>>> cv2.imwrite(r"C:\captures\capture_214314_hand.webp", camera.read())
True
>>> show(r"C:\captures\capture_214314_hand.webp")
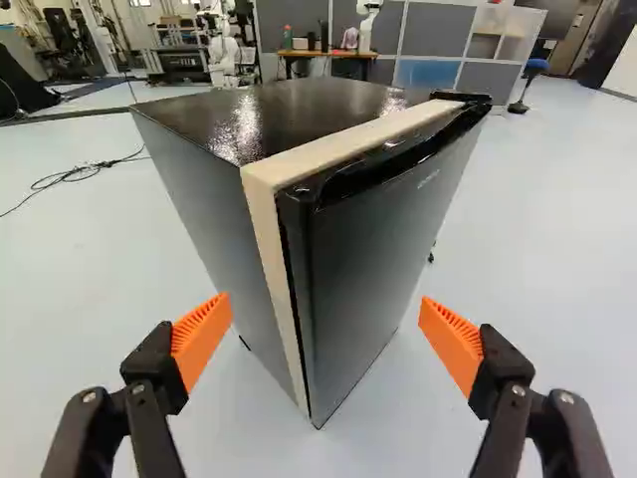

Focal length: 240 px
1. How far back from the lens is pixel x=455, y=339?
5.3 inches
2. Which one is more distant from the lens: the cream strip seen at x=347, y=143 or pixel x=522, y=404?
the cream strip seen at x=347, y=143
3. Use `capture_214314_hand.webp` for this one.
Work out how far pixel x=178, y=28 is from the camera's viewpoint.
193.5 inches
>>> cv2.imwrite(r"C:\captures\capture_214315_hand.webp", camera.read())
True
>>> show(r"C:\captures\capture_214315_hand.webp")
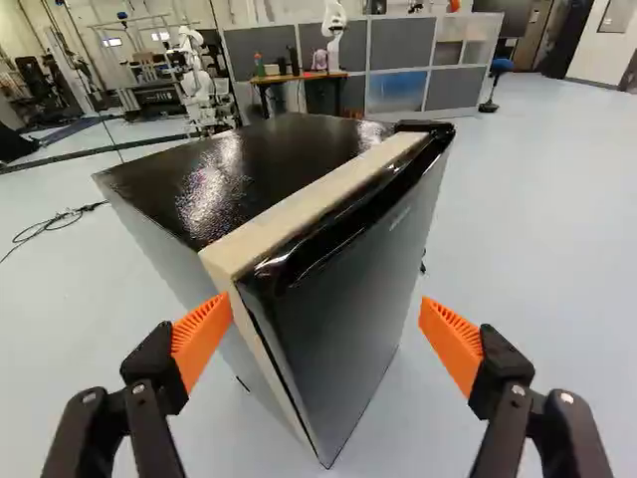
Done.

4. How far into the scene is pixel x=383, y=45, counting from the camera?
117.4 inches
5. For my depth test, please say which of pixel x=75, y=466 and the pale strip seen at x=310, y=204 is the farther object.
the pale strip seen at x=310, y=204
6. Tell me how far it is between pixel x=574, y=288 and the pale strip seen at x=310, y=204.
59.1 inches
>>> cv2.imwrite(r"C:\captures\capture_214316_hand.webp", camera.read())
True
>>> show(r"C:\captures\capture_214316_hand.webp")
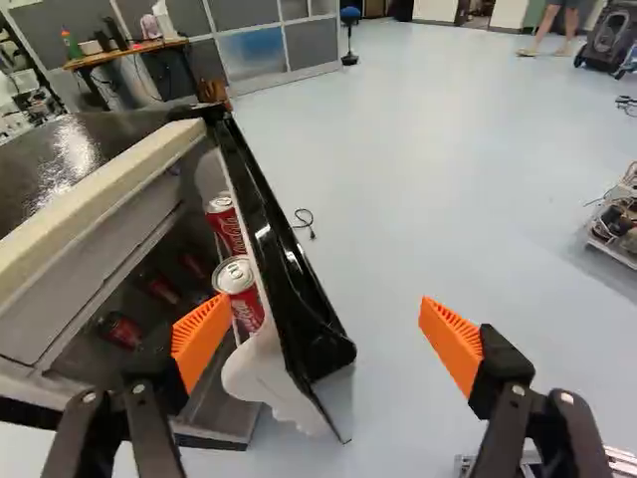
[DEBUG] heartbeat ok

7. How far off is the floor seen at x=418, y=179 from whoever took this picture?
64.1 inches
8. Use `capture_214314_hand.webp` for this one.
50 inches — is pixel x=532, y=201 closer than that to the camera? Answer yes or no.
no
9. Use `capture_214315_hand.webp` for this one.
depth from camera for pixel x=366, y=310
15.0 inches
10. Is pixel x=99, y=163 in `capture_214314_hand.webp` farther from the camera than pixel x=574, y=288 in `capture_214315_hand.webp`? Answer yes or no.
yes
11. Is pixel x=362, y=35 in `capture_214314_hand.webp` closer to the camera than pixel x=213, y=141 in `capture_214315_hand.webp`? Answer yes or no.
no
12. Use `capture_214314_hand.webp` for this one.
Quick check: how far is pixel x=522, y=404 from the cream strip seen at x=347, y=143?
9.9 inches
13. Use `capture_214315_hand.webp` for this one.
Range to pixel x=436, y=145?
15.9 inches
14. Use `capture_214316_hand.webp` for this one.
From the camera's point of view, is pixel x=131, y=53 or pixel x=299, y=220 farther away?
pixel x=131, y=53
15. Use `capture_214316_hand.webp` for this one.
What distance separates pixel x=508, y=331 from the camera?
35.7 inches
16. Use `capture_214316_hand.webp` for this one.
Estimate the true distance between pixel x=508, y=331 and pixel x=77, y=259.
48.3 inches
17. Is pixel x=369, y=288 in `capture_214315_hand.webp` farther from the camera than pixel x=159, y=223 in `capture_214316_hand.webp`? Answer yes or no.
no
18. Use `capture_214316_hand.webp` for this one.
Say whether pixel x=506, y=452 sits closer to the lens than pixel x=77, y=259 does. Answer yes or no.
yes
